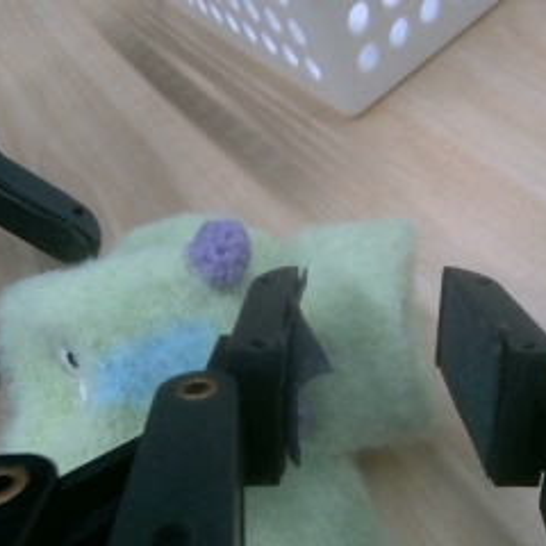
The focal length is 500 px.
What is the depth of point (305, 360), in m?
0.08
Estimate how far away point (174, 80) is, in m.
0.25
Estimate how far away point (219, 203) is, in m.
0.19
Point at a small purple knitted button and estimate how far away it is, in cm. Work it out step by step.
Pixel: (219, 249)
Opposite edges: (187, 254), (249, 254)
Span in pixels = 249 - 187 = 62 px
Real span: about 1.2 cm
Depth = focal length * real span / span in pixels = 500 * 1.2 / 62 = 9.7 cm
